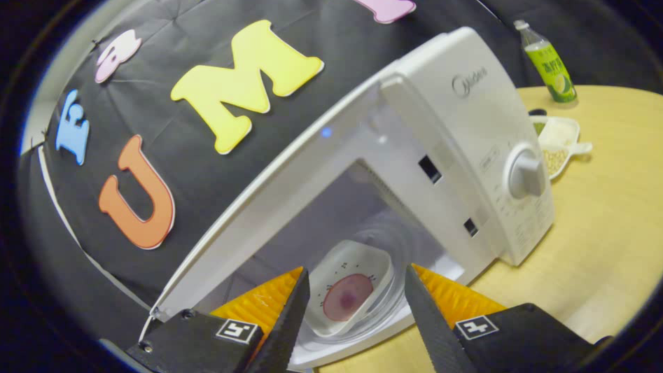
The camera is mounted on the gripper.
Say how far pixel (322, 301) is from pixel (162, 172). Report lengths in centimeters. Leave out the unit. 51.7
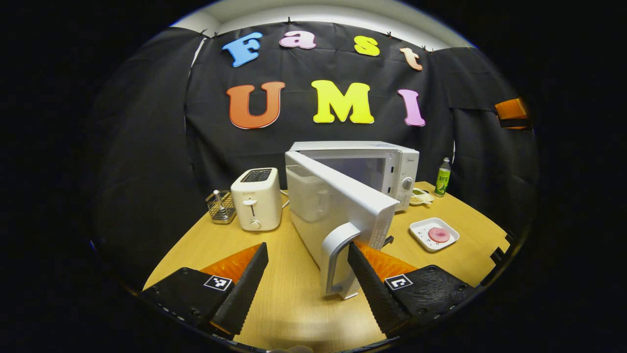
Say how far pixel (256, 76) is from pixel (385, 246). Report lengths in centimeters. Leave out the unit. 96.9
